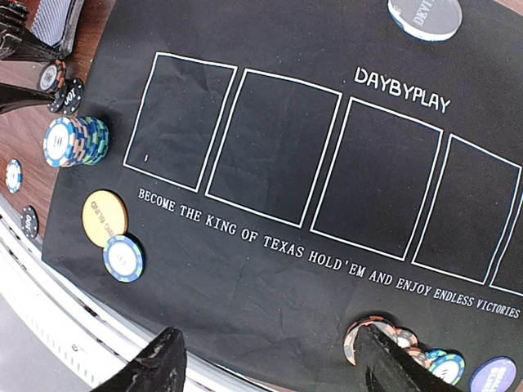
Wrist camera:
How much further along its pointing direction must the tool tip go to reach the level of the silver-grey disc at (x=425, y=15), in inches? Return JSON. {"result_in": 5.3}
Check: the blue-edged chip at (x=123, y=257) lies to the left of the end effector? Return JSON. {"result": true}
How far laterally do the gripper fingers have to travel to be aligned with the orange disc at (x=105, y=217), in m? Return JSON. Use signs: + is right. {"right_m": -0.135}
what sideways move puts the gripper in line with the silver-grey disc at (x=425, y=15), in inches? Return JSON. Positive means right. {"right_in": 4.7}
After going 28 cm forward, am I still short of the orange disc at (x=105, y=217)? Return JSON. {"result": false}
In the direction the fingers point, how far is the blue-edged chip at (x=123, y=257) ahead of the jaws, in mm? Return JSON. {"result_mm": 102}
